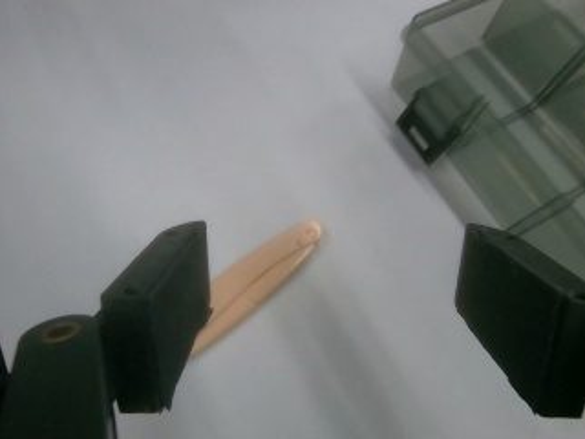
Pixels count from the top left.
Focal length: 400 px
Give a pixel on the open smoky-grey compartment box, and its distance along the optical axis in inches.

x=567, y=138, 8 inches

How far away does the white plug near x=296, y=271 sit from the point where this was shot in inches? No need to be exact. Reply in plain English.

I'd need a view that shows the white plug, and this one doesn't.

